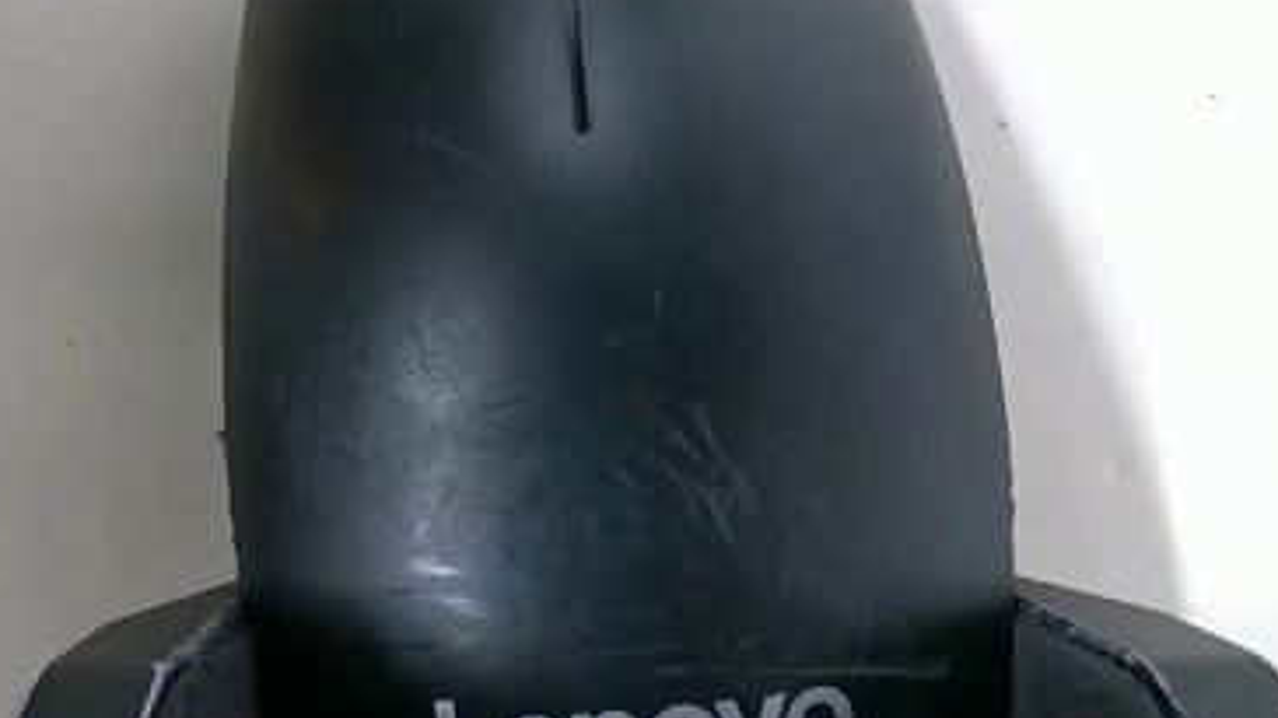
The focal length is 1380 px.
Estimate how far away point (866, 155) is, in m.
0.096
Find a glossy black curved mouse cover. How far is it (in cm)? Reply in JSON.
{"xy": [621, 436], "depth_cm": 8.6}
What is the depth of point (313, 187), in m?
0.097
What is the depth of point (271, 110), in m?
0.104
